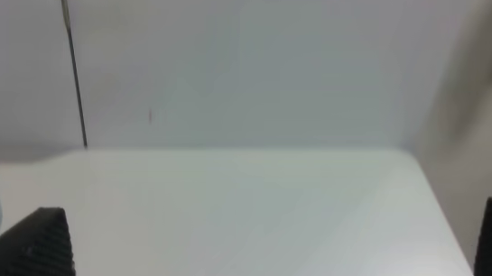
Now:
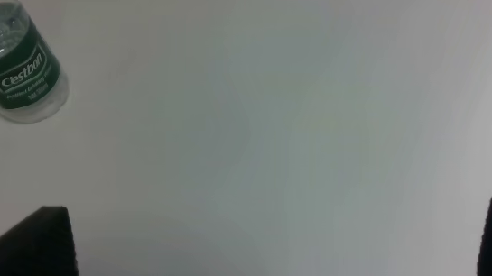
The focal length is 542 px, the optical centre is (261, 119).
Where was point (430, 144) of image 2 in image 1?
out of view
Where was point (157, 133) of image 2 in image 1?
out of view
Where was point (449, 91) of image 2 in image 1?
out of view
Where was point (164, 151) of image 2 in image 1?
out of view
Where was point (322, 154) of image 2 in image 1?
out of view
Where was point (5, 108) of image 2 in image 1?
out of view
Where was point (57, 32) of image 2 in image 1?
out of view
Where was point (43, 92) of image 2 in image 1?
out of view
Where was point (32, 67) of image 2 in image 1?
out of view
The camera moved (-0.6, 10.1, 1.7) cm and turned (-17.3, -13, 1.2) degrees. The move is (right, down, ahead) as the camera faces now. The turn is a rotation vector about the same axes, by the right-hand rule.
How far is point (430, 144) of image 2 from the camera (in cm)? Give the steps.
Same point in image 1: out of view, so can't triangulate
Depth by eye ≈ 38.1 cm
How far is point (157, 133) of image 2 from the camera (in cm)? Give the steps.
Same point in image 1: out of view, so can't triangulate
Depth by eye ≈ 41.4 cm
